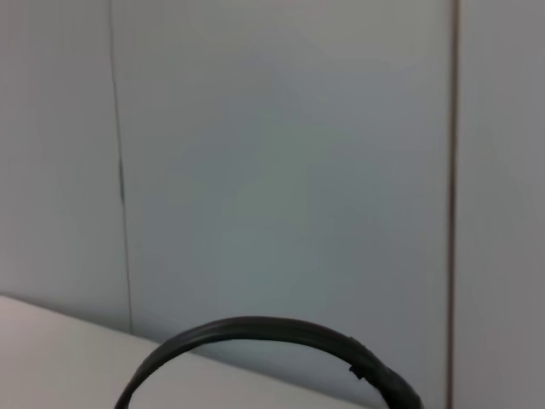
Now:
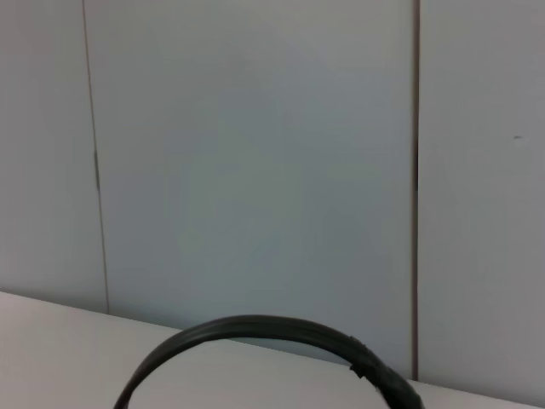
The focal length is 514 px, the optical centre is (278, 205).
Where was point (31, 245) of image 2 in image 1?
[56, 256]
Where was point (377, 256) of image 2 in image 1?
[408, 290]
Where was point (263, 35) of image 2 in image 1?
[292, 52]
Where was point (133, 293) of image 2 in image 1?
[154, 311]
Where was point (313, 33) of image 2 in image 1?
[344, 52]
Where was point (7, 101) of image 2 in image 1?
[35, 112]
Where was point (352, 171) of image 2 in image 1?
[383, 199]
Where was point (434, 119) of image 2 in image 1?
[474, 148]
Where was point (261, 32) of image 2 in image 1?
[290, 50]
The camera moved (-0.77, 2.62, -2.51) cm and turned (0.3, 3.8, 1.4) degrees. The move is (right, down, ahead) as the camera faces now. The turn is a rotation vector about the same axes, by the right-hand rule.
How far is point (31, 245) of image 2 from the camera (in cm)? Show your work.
In image 1: (56, 256)
Lens distortion: small
With the camera's turn undone = (56, 256) rotated by (-0.3, -3.8, -1.4) degrees = (16, 266)
Disparity in y = 266 − 245 = 21 px
Pixels from centre = 266 − 205 = 61 px
Depth = (focal length × move down − pixels from centre × move ahead) / disparity = (514 × 2.62 − 61 × (-2.51)) / 21 = (1346.68 − (-153.11)) / 21 = 1499.79 / 21 = 71.4 cm
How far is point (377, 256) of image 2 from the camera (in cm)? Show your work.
In image 1: (408, 290)
Lens distortion: small
With the camera's turn undone = (408, 290) rotated by (-0.3, -3.8, -1.4) degrees = (374, 289)
Disparity in y = 289 − 256 = 33 px
Pixels from centre = 289 − 205 = 84 px
Depth = (focal length × move down − pixels from centre × move ahead) / disparity = (514 × 2.62 − 84 × (-2.51)) / 33 = (1346.68 − (-210.84)) / 33 = 1557.52 / 33 = 47.2 cm
